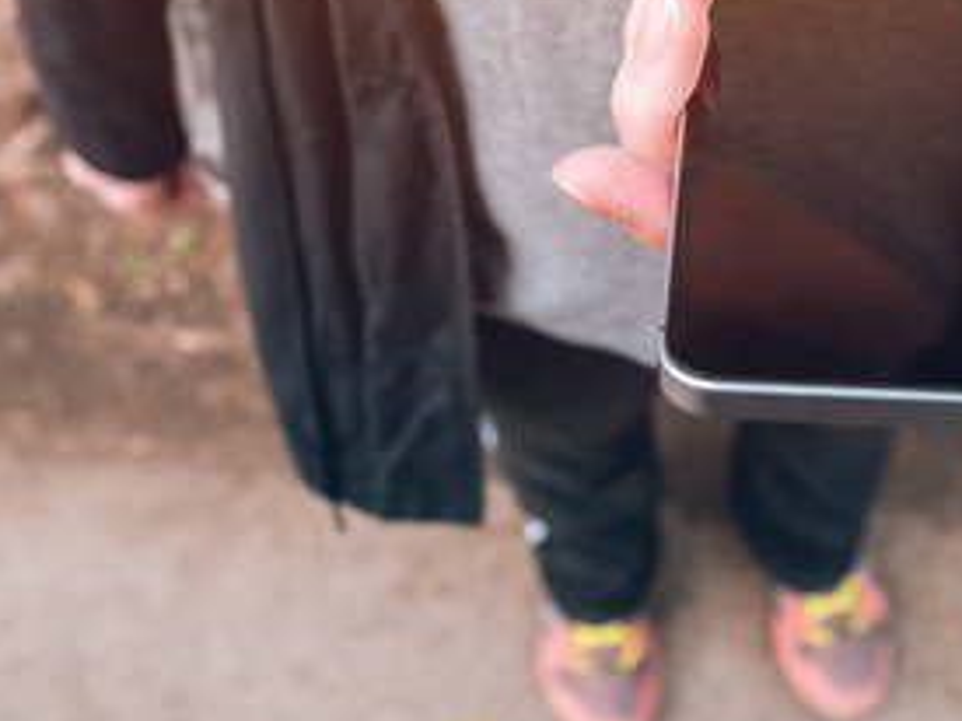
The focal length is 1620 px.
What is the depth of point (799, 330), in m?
0.632
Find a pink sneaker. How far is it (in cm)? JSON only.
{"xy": [837, 645], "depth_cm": 129.9}
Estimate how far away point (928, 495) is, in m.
1.448
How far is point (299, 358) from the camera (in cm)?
93.8
